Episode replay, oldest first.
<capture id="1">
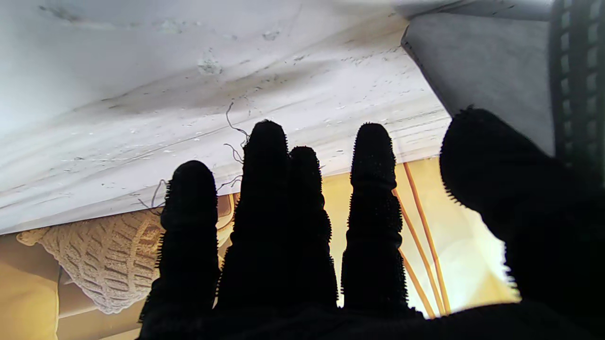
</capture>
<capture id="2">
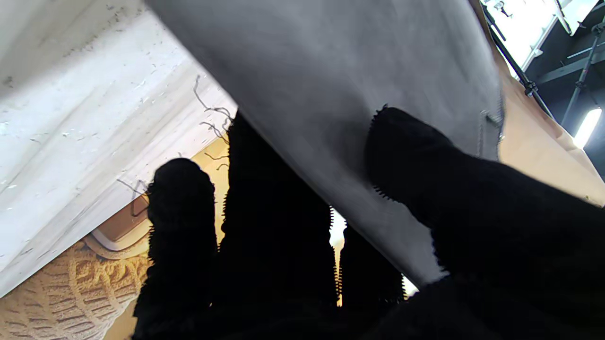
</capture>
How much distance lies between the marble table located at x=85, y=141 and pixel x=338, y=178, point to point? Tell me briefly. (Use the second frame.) 0.211 m or so.
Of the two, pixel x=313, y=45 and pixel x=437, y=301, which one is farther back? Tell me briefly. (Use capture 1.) Looks like pixel x=437, y=301.
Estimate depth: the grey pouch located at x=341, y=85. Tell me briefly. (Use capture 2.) About 0.096 m.
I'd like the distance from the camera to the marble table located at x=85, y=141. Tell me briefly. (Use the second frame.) It's about 0.199 m away.
